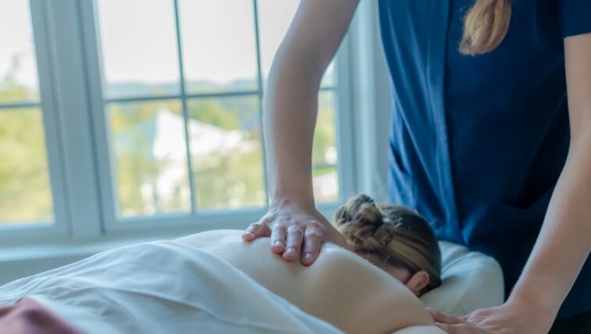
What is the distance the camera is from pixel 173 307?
2.42ft

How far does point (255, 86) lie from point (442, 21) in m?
1.10

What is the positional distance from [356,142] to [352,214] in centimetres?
90

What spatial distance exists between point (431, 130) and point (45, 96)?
1.32 meters

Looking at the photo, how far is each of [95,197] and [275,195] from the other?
111 cm

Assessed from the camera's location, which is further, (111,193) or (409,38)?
(111,193)

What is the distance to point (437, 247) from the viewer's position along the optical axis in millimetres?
1171

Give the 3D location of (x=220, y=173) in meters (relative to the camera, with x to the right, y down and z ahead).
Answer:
(-0.26, 0.02, 2.18)

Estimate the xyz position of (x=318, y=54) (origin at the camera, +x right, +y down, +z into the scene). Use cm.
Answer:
(5, -22, 120)

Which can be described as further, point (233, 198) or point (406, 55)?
point (233, 198)

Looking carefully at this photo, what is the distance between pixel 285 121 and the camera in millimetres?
1139

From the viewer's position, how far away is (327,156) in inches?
85.6

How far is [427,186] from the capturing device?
3.96ft

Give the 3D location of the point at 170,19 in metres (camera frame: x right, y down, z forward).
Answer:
(-0.40, -0.47, 1.99)

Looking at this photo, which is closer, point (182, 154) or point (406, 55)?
point (406, 55)

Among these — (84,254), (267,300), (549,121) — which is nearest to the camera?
(267,300)

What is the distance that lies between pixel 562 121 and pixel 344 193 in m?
1.12

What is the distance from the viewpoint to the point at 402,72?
46.0 inches

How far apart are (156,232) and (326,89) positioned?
0.74 metres

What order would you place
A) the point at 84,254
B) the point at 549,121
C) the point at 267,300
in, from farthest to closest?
the point at 84,254, the point at 549,121, the point at 267,300

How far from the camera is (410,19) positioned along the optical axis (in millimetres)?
1115

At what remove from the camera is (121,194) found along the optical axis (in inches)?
84.3

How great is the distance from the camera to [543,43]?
3.25ft
